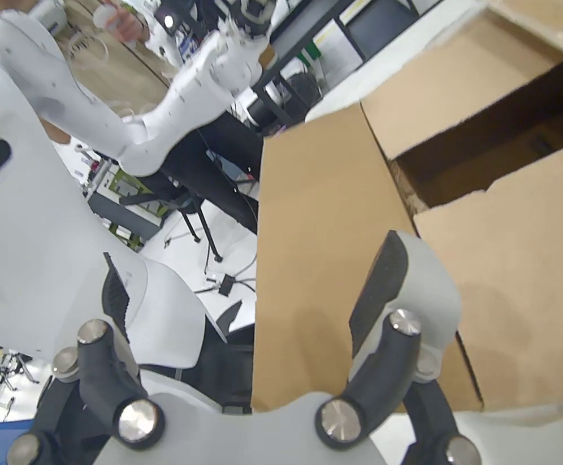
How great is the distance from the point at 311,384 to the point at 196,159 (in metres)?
0.957

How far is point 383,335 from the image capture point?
2.89 inches

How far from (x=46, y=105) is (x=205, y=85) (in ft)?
0.871

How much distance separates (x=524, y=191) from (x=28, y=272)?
1.428 feet

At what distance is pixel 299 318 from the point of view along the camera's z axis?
17.9cm

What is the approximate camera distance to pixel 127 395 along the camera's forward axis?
6.0cm

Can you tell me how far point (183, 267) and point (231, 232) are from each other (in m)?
0.511

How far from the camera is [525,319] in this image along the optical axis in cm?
13.1

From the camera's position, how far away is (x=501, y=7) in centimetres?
19.5

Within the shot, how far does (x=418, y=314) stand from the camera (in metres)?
0.080

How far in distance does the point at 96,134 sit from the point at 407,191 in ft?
1.784

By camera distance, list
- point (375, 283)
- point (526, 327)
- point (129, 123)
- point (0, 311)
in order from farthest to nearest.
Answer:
1. point (129, 123)
2. point (0, 311)
3. point (526, 327)
4. point (375, 283)

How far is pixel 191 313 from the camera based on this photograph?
1.595 feet

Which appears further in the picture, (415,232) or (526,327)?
(415,232)

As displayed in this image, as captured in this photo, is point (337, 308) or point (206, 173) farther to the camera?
point (206, 173)

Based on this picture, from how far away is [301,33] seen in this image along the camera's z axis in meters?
0.728

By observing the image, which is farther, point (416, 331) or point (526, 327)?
point (526, 327)

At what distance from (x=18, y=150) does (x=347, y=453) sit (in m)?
0.365

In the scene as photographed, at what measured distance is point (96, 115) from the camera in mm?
456

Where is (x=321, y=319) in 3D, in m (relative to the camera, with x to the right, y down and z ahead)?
(0.023, 0.056, 0.174)

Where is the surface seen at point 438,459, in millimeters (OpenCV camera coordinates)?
(36, 52, 64)

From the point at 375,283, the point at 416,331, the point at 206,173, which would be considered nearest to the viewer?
the point at 416,331

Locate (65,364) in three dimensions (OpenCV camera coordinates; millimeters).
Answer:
(-61, 38, 70)
